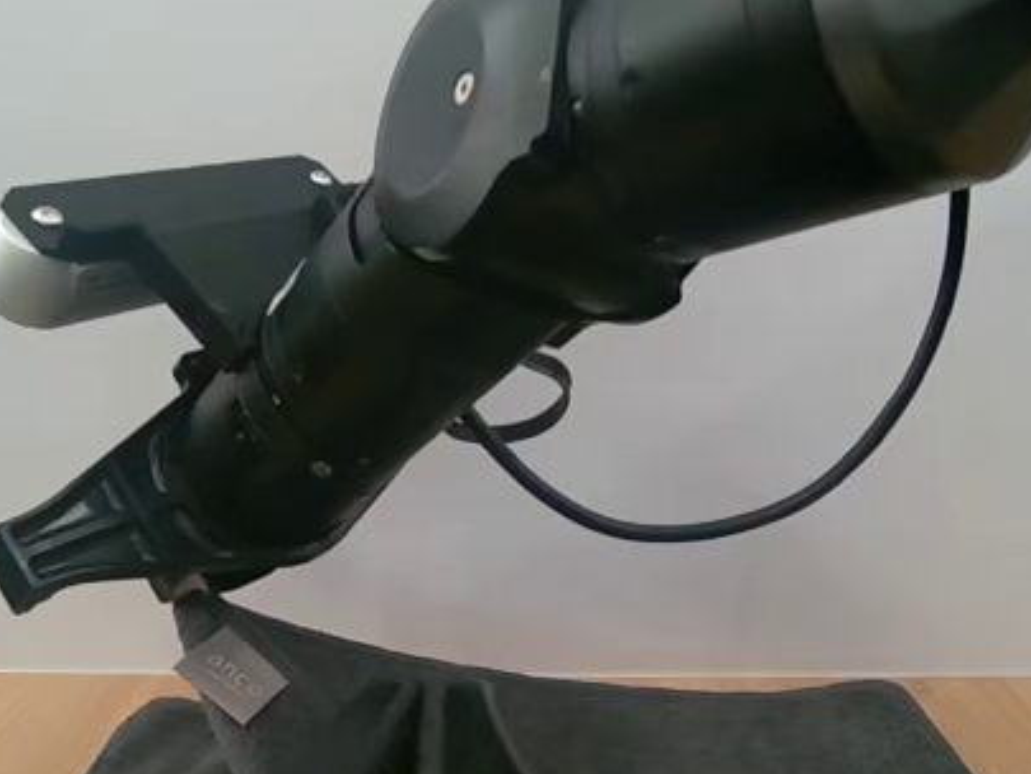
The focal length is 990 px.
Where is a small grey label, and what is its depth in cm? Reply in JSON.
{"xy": [225, 668], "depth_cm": 32.2}
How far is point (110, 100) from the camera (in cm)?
41.8
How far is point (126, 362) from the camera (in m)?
0.465
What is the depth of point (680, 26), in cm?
16.2
